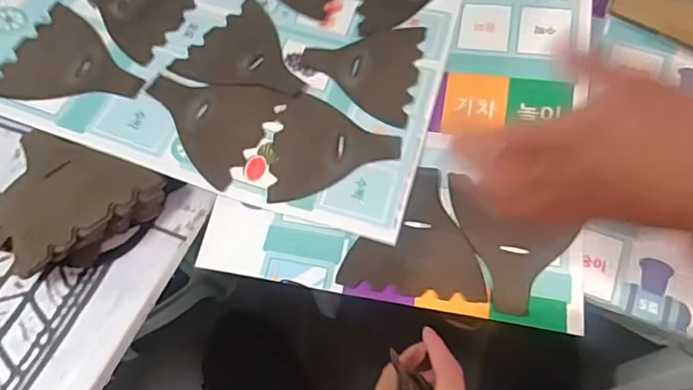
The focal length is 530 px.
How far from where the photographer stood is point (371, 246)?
557 millimetres

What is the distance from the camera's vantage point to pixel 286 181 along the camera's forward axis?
0.585 meters

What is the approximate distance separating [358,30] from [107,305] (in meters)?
0.436

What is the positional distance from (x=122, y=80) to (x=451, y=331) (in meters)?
0.777

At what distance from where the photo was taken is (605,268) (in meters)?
0.534

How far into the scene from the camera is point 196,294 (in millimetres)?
1200

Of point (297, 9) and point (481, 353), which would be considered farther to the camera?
point (481, 353)

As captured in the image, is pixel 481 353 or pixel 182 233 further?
pixel 481 353

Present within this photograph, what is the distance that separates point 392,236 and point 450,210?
0.229ft

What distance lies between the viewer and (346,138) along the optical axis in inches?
23.83

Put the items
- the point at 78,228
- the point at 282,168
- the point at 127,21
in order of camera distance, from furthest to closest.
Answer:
the point at 127,21 → the point at 282,168 → the point at 78,228

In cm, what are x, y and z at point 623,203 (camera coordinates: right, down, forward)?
(15.2, 0.4, 29.0)

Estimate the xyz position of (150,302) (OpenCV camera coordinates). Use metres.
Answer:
(-0.202, 0.111, 0.546)

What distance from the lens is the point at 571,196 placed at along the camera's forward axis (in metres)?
0.305

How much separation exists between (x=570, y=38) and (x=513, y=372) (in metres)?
0.597

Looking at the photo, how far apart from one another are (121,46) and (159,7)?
0.079 meters

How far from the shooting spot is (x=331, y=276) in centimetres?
54.2

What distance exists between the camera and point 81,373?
50.9 centimetres

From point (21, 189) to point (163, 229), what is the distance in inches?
6.00

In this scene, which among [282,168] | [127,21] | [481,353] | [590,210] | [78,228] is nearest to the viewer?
[590,210]

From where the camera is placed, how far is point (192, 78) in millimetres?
626

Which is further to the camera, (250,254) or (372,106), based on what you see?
(372,106)

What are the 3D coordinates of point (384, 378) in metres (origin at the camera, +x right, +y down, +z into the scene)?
(0.031, 0.151, 0.435)
